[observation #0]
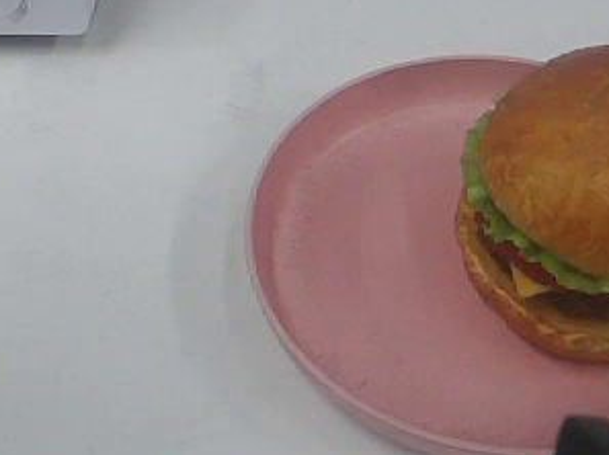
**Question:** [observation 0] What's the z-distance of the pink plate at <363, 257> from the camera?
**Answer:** 17.1 inches

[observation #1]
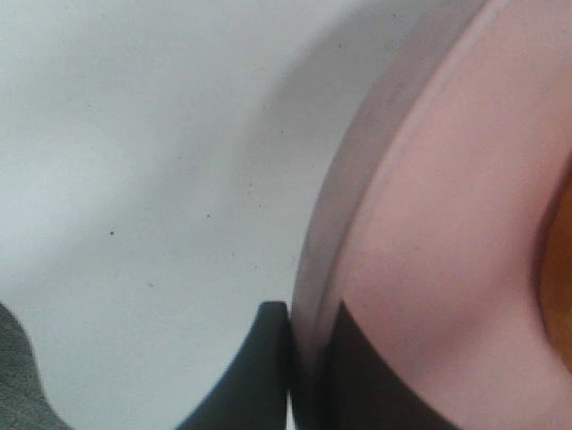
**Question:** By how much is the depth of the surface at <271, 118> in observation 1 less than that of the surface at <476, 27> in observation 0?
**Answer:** 12.8 inches

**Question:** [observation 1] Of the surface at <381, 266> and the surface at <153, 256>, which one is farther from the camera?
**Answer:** The surface at <153, 256>

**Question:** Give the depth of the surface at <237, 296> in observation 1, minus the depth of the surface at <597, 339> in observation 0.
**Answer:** -5.7 inches

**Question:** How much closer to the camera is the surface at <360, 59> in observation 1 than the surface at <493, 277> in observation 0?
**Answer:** 6.7 inches

